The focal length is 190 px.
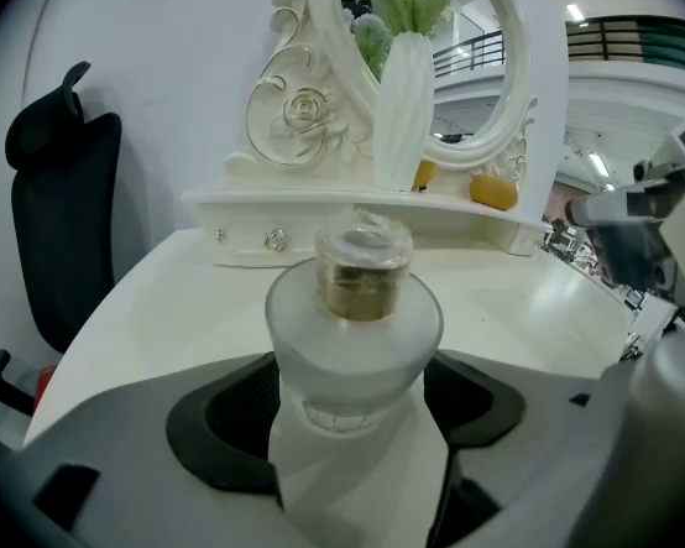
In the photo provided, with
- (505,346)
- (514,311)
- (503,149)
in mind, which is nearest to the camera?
(505,346)

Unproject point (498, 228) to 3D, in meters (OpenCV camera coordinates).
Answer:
(0.353, -0.100, 0.336)

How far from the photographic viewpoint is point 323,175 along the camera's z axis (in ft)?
0.876

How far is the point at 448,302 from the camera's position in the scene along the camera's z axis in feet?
0.629

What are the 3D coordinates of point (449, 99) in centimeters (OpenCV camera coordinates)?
(187.8, -308.5, 221.5)

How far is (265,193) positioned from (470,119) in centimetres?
429.9

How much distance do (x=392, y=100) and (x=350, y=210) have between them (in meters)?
0.141

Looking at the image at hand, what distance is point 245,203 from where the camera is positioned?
158 mm

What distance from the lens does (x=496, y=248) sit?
35.2 cm

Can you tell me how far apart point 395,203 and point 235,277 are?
19.7 cm

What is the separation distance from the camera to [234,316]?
5.86 inches

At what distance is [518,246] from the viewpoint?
0.321 m

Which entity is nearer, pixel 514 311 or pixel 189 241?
pixel 514 311

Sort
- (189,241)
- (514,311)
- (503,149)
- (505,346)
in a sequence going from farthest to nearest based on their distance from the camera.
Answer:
(503,149) → (189,241) → (514,311) → (505,346)

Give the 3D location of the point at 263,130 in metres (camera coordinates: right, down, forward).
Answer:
(-0.111, -0.197, 0.207)

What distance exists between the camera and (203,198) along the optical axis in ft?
0.476

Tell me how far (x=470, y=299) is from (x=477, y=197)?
0.738 ft

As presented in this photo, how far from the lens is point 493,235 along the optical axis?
0.356 m

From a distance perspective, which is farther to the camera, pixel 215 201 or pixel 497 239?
pixel 497 239

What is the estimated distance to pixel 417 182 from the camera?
25.9 cm

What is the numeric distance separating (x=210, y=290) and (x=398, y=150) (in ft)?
0.856

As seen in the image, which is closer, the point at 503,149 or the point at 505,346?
the point at 505,346

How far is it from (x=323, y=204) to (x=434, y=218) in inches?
9.86
